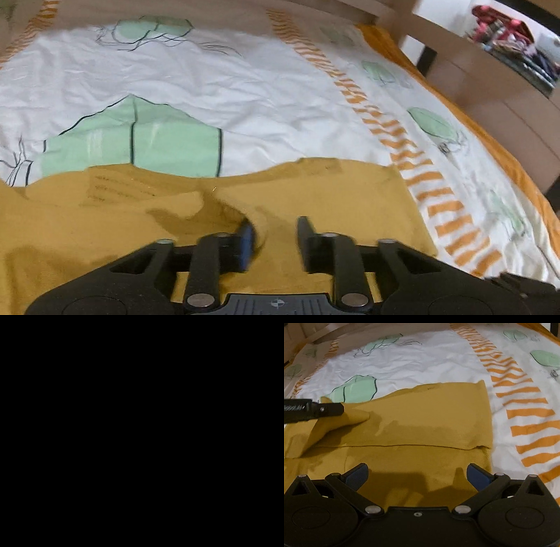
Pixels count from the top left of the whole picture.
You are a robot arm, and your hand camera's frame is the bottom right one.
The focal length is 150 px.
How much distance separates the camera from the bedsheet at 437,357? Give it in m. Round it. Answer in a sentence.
The bedsheet at 437,357 sits 0.39 m from the camera.

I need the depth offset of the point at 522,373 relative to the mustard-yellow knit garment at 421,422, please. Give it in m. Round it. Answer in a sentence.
The extra depth of the point at 522,373 over the mustard-yellow knit garment at 421,422 is 0.05 m.

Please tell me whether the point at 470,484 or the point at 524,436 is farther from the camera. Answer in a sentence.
As for the point at 470,484 and the point at 524,436, the farther away is the point at 524,436.

